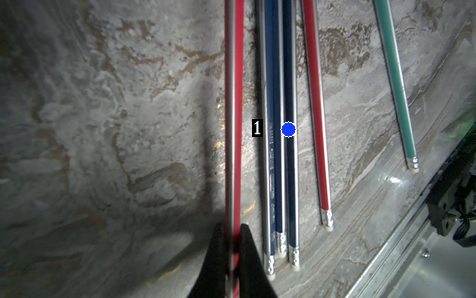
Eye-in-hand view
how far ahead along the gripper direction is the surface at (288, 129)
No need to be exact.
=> 3 cm
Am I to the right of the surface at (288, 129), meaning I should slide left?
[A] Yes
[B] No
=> [B] No
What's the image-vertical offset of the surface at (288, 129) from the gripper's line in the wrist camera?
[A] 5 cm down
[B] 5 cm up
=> [B] 5 cm up
